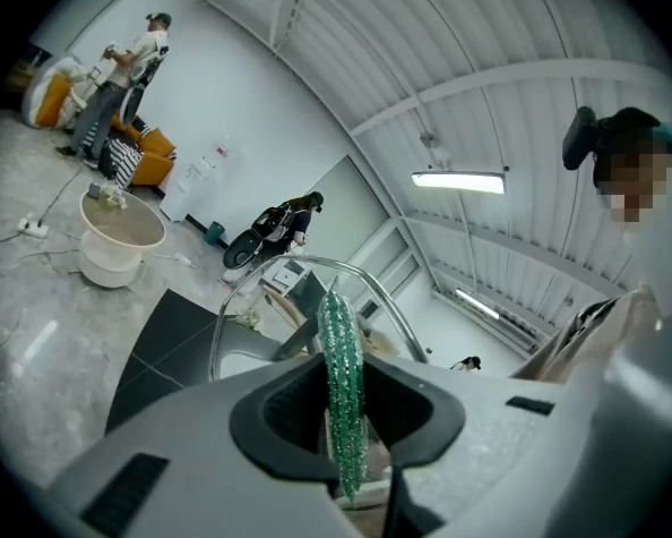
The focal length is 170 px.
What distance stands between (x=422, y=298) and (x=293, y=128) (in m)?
5.268

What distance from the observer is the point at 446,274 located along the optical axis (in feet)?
12.008

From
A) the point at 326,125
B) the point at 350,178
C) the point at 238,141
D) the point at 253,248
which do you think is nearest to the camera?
the point at 253,248

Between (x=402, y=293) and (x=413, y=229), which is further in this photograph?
(x=402, y=293)

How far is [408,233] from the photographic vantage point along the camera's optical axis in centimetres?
375.1

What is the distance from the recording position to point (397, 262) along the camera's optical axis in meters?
4.022

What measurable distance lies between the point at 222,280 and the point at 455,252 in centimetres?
398.7

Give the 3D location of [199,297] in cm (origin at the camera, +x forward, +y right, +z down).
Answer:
(131.4, -124.3, 25.2)

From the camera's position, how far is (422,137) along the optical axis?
4.227 ft

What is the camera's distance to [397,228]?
365.5 centimetres

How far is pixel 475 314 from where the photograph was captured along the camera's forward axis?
3.613 m

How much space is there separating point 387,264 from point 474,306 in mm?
2650

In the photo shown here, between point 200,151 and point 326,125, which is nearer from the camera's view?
point 200,151

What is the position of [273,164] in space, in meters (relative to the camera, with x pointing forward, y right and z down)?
(2.274, -0.950, -1.568)

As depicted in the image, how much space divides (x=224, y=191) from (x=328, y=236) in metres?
1.907

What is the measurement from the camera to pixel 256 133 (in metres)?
1.978

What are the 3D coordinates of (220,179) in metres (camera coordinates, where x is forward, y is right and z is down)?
(2.045, -1.676, -1.293)

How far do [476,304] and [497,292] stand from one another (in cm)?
54.4

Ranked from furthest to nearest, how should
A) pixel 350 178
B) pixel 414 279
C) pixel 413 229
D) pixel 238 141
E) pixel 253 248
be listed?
pixel 414 279, pixel 413 229, pixel 350 178, pixel 238 141, pixel 253 248

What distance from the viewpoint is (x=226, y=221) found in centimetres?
230.9

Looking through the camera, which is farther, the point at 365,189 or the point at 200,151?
the point at 365,189

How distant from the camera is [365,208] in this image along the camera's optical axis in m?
3.263

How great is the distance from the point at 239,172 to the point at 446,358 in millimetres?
6019
